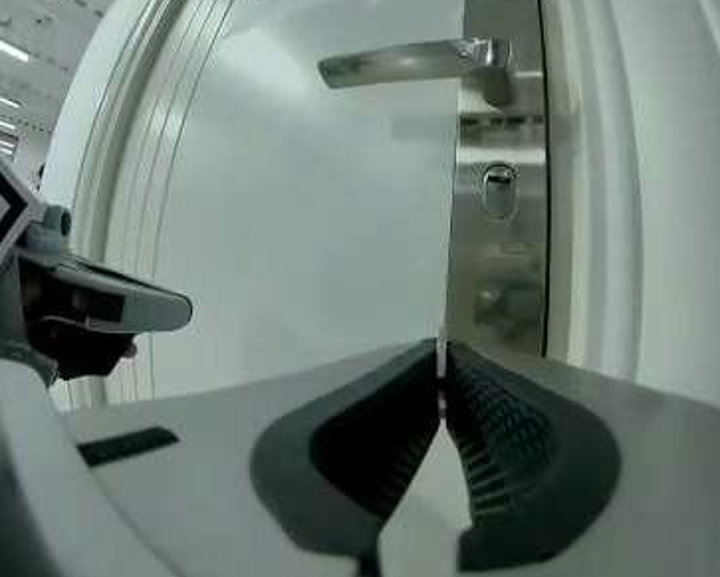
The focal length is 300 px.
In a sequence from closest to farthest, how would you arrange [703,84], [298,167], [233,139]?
1. [703,84]
2. [298,167]
3. [233,139]

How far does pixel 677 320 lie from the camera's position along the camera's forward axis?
0.108m

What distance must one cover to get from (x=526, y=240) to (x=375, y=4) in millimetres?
296

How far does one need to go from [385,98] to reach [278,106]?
0.455 ft

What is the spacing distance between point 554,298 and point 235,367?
0.317m

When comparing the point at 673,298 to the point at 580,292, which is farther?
the point at 580,292

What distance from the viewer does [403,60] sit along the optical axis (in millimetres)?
149

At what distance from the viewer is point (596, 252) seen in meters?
0.143

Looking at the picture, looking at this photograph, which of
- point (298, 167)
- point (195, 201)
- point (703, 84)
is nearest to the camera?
point (703, 84)

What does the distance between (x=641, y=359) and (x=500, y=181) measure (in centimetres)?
14.4

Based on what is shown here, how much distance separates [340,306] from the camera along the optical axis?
10.29 inches

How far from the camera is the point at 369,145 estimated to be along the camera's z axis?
9.43 inches

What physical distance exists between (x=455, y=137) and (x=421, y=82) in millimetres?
65

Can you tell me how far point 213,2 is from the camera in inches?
16.72

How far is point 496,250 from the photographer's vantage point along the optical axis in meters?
0.185

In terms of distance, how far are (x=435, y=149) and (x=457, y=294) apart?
113mm

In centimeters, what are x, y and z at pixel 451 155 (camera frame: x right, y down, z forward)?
(6.6, -9.9, 20.3)

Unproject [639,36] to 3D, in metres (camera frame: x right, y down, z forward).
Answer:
(0.174, -0.155, 0.091)

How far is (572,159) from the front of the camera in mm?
152

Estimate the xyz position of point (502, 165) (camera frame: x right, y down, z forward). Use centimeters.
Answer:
(9.5, -8.1, 17.5)

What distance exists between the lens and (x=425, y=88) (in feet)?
0.689

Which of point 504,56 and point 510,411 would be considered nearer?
point 510,411

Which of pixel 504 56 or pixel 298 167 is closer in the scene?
pixel 504 56
